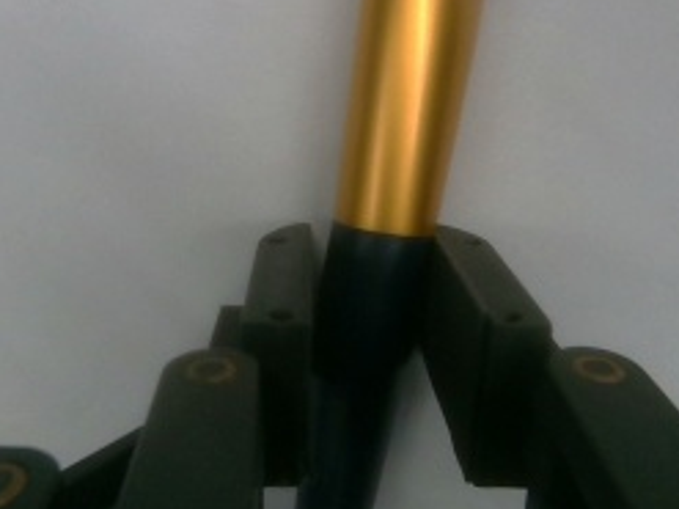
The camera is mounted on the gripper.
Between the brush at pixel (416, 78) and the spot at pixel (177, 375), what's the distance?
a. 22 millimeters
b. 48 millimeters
b. 48 millimeters
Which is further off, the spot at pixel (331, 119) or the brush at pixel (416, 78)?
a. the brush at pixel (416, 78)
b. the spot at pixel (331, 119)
b. the spot at pixel (331, 119)
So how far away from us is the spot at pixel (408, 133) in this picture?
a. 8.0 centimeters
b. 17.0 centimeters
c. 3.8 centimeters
a. 8.0 centimeters
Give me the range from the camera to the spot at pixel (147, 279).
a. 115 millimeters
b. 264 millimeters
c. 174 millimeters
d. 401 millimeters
a. 115 millimeters
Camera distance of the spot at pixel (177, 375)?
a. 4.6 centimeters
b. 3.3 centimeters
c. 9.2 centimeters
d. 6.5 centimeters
d. 6.5 centimeters
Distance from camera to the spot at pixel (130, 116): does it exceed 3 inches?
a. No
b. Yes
b. Yes
